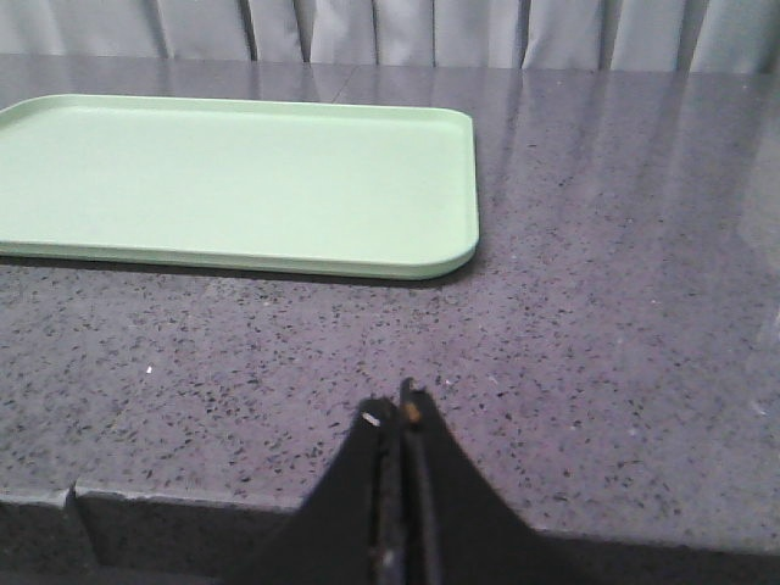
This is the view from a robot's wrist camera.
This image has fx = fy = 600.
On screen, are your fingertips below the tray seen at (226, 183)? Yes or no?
Yes
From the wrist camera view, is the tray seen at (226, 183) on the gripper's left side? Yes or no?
Yes
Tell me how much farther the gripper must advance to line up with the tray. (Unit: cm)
28.0cm
